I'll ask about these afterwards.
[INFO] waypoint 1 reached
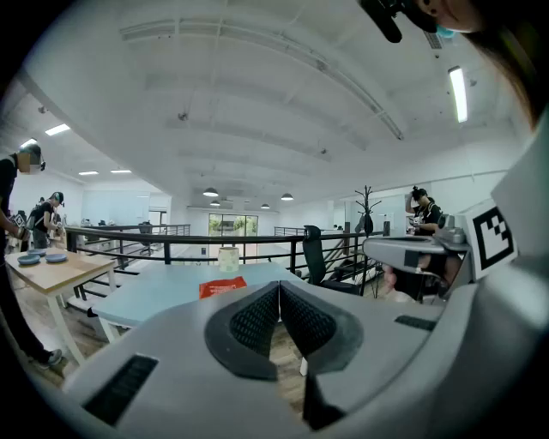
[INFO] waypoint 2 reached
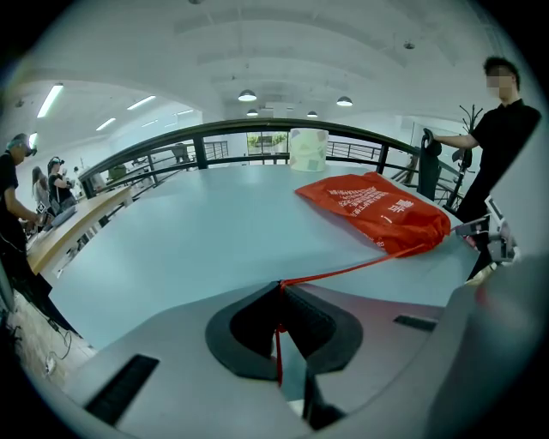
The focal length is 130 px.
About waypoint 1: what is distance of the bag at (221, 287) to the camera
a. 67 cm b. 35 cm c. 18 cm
a.
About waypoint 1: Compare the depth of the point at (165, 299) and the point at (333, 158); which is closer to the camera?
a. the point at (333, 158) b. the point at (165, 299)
b.
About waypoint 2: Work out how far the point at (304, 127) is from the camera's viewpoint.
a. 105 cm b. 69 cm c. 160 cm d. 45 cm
b.
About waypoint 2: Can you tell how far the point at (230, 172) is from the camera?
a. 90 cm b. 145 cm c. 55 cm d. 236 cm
c.
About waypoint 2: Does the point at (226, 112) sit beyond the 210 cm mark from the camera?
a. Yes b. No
a.
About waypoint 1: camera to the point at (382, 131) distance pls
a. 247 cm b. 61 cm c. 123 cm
a.
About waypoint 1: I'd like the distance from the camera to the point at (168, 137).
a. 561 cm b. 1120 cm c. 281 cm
c.
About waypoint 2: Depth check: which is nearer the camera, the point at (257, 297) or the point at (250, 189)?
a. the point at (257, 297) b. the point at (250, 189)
a.
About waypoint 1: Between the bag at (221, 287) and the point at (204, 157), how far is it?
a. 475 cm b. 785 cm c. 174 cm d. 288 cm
a.
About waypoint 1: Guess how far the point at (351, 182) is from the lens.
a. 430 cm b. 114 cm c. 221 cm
a.
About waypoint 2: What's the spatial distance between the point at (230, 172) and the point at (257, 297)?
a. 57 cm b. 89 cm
a.
